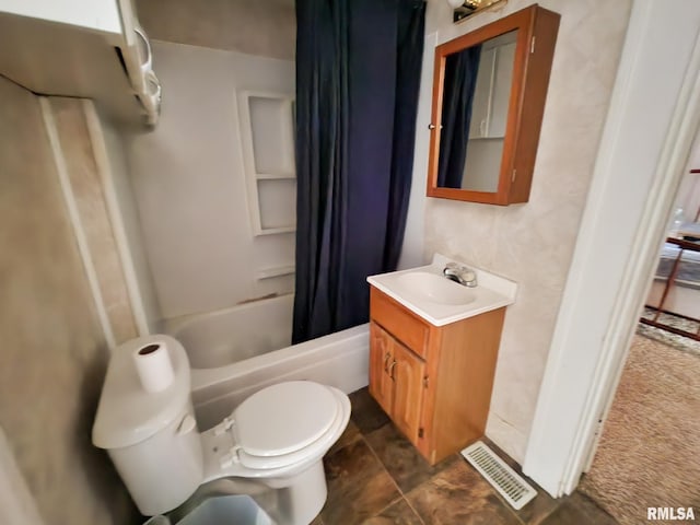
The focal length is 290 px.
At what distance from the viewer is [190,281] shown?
1856 millimetres

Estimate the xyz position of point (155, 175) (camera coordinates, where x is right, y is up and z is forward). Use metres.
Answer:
(-1.08, 0.48, 1.63)

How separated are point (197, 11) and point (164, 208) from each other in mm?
1045

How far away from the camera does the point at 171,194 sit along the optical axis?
169cm

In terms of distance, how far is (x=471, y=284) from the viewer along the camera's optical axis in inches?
53.7

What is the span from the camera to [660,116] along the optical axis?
2.58 feet

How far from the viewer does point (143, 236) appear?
5.39 feet

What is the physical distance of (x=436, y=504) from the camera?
1197 mm

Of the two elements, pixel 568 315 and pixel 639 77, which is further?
pixel 568 315

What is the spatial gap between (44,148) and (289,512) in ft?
4.81

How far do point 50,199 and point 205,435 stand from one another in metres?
0.90

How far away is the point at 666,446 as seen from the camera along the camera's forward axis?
1.43m

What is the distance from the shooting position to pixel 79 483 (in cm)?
72

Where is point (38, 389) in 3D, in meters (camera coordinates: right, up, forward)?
(-0.66, -0.27, 0.62)

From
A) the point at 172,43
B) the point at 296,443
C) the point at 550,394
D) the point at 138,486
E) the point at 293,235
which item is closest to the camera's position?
the point at 138,486

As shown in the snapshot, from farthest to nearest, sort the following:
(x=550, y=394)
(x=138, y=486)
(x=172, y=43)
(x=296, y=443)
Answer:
(x=172, y=43), (x=550, y=394), (x=296, y=443), (x=138, y=486)

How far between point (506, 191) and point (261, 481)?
1.39 meters

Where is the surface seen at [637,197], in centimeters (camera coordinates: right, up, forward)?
(83, 19, 85)

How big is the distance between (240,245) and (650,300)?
3667 millimetres

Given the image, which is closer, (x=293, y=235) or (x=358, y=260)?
(x=358, y=260)

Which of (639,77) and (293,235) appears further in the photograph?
(293,235)

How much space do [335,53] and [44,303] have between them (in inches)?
55.4

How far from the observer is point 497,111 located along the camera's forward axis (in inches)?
45.0
